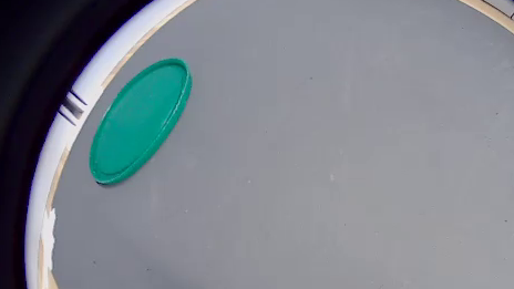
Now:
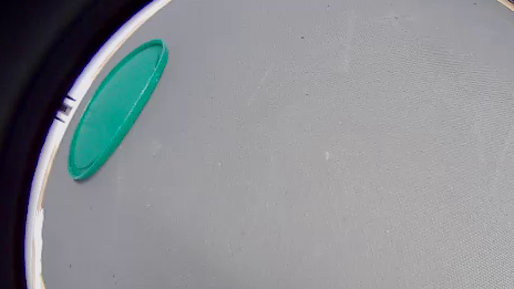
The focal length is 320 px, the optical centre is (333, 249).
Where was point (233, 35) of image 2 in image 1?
[251, 63]
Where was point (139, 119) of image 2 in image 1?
[168, 135]
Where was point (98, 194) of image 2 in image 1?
[128, 200]
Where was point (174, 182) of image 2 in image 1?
[207, 193]
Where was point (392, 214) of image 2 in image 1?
[385, 221]
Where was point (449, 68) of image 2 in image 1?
[436, 95]
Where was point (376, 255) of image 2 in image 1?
[372, 253]
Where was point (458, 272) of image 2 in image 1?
[439, 268]
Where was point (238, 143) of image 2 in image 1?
[263, 163]
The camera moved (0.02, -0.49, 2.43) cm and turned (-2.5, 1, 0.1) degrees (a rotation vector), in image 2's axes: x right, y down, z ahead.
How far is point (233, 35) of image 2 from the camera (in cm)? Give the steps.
Same point in image 1: (251, 63)
Lens distortion: too large to triangulate
Depth ≈ 8.8 cm
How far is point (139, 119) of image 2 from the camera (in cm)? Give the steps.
Same point in image 1: (168, 135)
Lens distortion: too large to triangulate
Depth ≈ 8.8 cm
